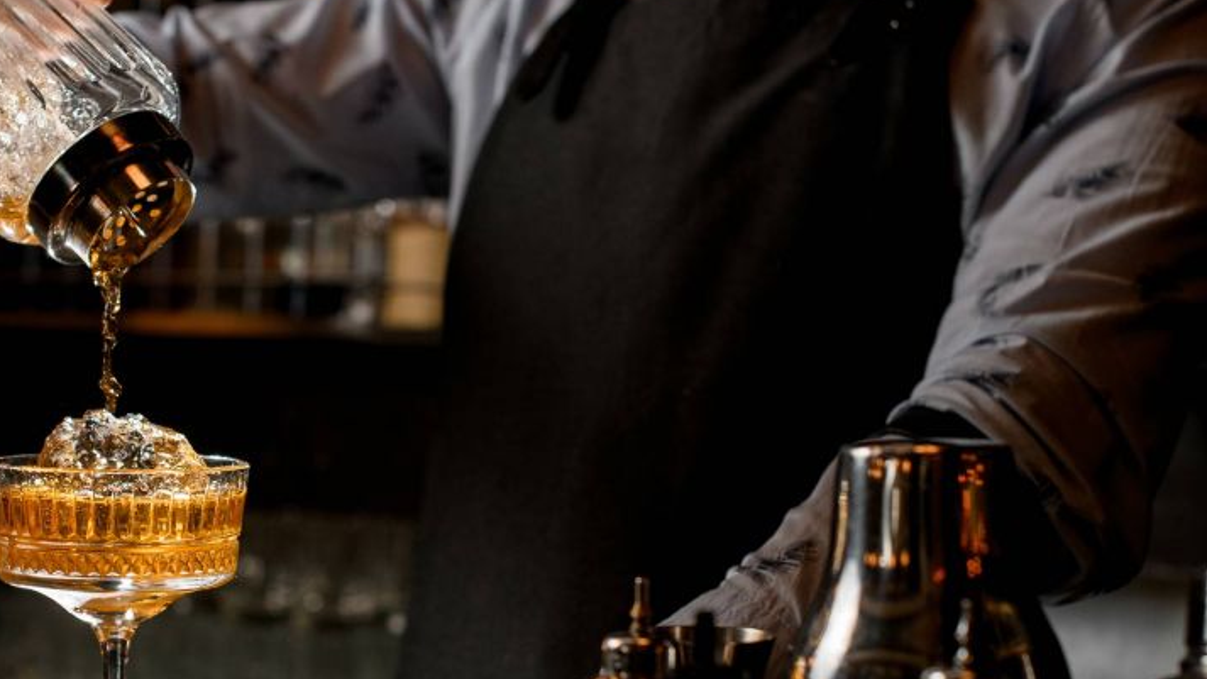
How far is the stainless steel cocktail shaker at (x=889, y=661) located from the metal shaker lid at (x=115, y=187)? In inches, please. Somewhere around 15 in.
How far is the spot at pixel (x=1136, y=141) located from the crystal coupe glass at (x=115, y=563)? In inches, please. Somewhere around 24 in.
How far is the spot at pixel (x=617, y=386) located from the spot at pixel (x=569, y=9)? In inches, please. Somewhere around 9 in.
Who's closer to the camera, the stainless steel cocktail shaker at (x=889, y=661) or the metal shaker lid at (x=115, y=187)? The stainless steel cocktail shaker is nearer.
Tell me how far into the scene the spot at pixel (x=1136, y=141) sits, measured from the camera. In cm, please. It's about 148 cm away.
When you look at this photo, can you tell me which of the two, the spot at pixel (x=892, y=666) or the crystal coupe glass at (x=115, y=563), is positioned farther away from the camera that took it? Farther: the crystal coupe glass at (x=115, y=563)
